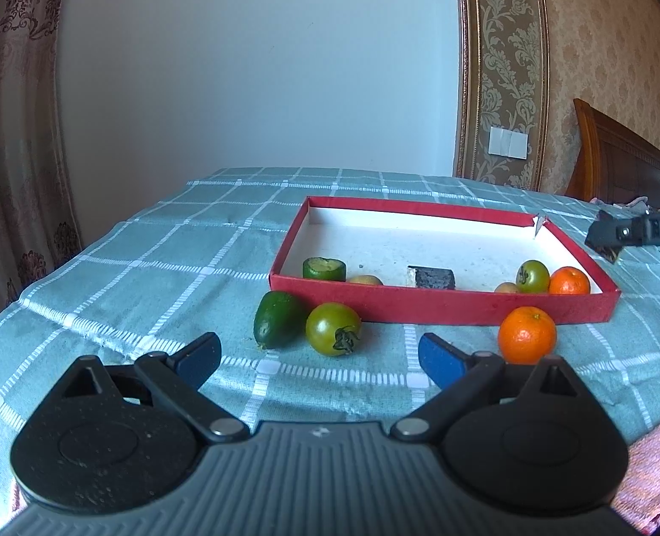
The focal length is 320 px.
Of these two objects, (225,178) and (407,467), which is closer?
(407,467)

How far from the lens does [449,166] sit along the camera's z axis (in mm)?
873

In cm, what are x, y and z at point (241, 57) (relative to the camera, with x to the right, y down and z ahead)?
(-23.7, -57.2, 69.9)

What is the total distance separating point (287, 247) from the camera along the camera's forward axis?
0.267m

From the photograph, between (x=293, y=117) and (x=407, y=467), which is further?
(x=293, y=117)

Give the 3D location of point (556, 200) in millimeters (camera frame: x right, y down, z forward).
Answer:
(540, -156, 601)

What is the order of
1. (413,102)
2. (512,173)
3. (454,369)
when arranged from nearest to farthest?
1. (454,369)
2. (413,102)
3. (512,173)

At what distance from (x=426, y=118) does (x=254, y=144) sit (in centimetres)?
50.8

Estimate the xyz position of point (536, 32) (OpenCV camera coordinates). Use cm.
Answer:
(71.8, -79.6, 67.6)

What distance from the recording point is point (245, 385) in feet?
0.551

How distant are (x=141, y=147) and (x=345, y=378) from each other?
0.904 m

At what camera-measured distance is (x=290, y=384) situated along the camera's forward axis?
6.73 inches

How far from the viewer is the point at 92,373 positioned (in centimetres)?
7.2

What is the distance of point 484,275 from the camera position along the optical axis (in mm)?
286

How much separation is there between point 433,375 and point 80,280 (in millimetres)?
326

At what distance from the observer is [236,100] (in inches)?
29.71

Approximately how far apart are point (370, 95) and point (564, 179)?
89.6cm

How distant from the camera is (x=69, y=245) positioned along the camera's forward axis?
2.543 ft

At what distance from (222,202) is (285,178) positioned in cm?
19.1

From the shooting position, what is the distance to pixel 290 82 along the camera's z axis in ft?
2.475

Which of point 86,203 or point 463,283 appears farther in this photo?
point 86,203

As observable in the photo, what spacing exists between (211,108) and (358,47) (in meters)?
0.442

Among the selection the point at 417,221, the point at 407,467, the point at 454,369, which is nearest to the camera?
the point at 407,467
